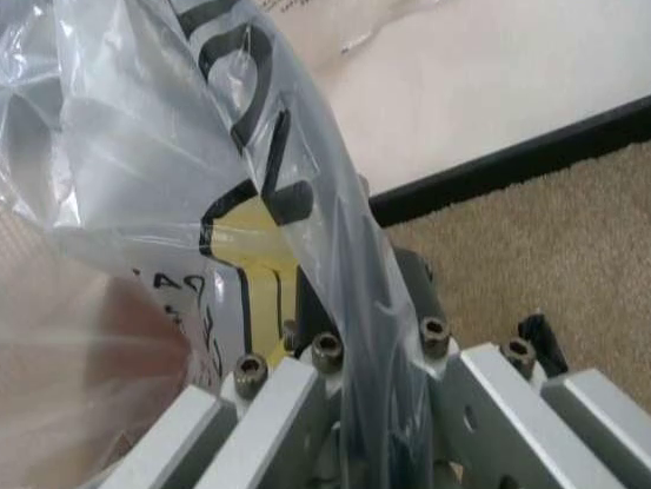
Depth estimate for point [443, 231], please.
Roughly 53.7 cm from the viewpoint.
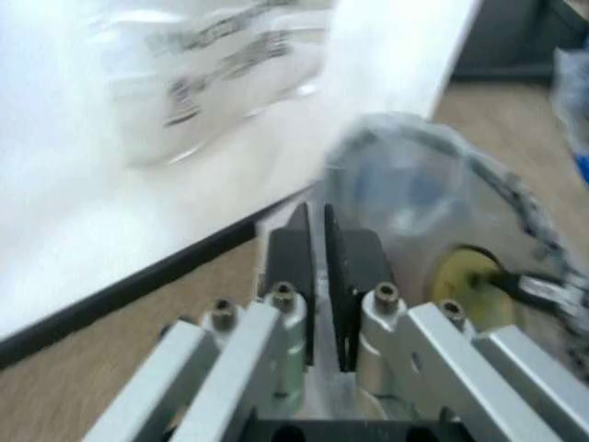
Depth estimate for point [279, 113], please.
Roughly 47.1 cm from the viewpoint.
